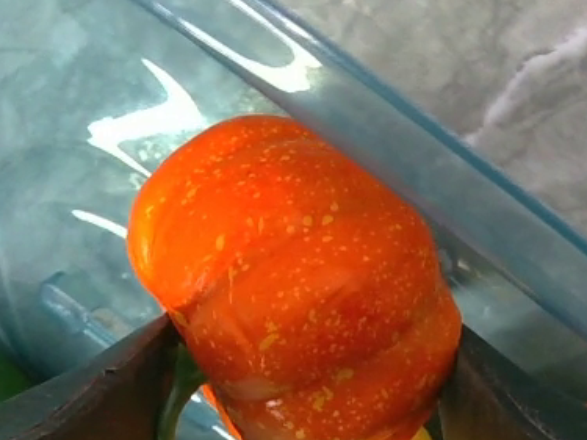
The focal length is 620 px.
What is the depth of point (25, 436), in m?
0.076
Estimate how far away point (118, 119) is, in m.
0.184
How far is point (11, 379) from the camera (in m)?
0.205
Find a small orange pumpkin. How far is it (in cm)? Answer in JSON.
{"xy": [293, 271], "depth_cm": 10.7}
